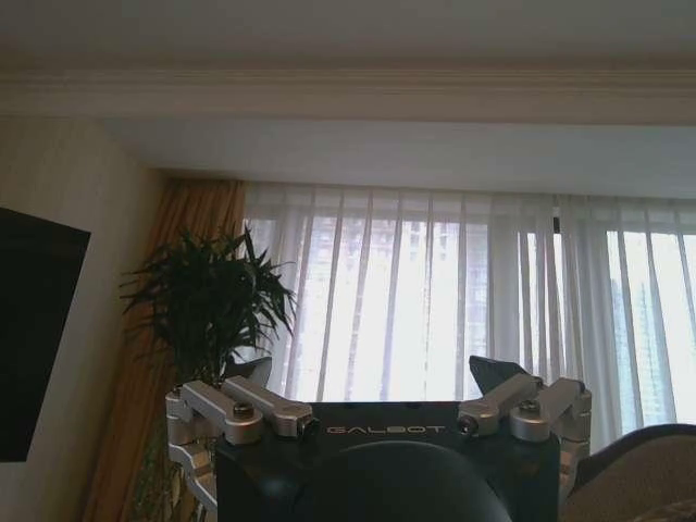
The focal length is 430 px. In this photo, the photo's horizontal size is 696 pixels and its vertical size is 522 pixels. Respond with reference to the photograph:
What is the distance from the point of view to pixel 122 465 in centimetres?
227.0

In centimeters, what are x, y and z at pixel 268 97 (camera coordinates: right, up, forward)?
(-38.2, 78.3, 198.8)

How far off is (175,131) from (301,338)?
4.334ft

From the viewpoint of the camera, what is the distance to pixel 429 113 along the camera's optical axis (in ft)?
6.170

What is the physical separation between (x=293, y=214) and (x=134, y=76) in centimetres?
116.3

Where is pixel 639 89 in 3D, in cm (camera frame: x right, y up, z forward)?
(121.2, 73.6, 178.1)

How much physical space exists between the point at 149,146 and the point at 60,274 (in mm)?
898

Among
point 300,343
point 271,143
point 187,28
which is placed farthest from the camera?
point 300,343

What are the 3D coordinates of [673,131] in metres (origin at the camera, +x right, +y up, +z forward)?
(1.354, 0.563, 1.782)

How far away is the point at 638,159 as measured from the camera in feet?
6.615

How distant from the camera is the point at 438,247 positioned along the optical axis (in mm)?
2626

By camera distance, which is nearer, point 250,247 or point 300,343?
point 250,247

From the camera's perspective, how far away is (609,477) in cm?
162.2

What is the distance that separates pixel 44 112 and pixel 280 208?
1.338 meters

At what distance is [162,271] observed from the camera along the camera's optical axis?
184.2cm

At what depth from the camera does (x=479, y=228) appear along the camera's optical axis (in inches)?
103.92

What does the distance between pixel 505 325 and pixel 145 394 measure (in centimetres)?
207.0

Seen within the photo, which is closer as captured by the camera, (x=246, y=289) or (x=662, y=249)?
(x=246, y=289)

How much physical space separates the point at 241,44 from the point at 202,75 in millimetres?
292

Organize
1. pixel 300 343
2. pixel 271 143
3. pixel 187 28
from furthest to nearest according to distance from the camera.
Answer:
pixel 300 343
pixel 271 143
pixel 187 28

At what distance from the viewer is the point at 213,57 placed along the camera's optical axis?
195.9 cm

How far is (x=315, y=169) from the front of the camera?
8.042ft

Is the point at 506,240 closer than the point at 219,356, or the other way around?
the point at 219,356
